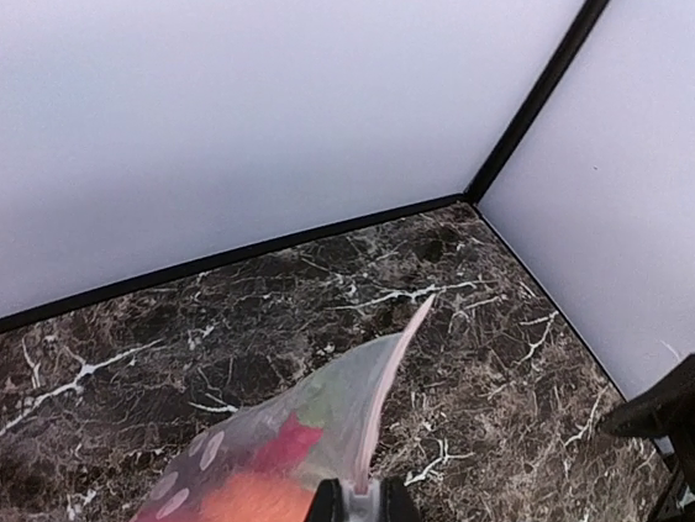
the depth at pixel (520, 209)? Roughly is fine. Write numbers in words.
Eight hundred thirty-four millimetres.
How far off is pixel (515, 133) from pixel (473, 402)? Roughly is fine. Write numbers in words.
Five hundred thirty-one millimetres.
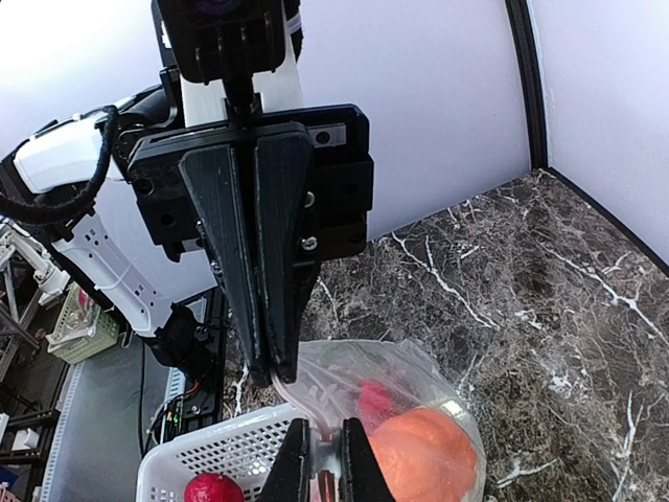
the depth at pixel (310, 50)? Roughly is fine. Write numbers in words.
Five hundred eight millimetres.
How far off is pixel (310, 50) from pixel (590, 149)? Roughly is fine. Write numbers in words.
Five hundred six millimetres.
